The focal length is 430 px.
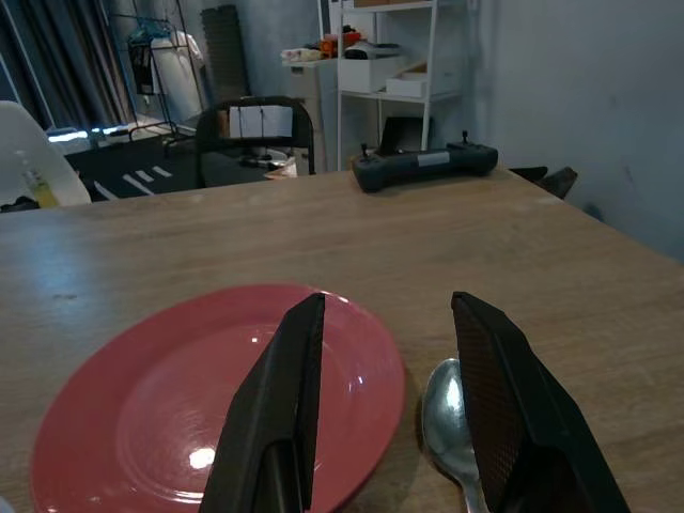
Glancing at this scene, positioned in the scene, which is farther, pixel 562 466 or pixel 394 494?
pixel 394 494

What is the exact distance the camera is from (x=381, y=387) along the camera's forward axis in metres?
0.255

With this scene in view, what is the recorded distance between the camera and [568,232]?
1.483 feet

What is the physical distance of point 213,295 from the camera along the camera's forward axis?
351 millimetres

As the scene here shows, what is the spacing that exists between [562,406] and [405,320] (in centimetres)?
26.1

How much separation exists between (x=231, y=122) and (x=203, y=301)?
1.128 meters

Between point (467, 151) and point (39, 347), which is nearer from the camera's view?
point (39, 347)

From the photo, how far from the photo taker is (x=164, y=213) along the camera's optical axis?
581mm

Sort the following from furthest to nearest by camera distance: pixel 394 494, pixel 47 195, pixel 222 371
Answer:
pixel 47 195
pixel 222 371
pixel 394 494

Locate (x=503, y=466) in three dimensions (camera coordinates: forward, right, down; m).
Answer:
(0.072, 0.026, 0.036)

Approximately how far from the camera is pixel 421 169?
0.600m

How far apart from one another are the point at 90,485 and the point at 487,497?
0.213 m

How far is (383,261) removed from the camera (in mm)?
423

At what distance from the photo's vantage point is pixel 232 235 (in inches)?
19.60

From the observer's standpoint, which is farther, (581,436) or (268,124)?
(268,124)

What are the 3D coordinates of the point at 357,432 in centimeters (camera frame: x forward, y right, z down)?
(23.2, 0.6, 9.7)

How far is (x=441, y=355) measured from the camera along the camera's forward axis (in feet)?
0.956

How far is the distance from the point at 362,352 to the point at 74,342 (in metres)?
0.231

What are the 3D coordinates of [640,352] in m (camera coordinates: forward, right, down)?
(0.286, 0.192, 0.067)

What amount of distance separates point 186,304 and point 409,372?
18.0 cm

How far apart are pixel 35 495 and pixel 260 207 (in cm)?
40.8

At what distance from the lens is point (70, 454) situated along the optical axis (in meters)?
0.225

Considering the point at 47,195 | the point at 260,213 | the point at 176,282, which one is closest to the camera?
the point at 176,282
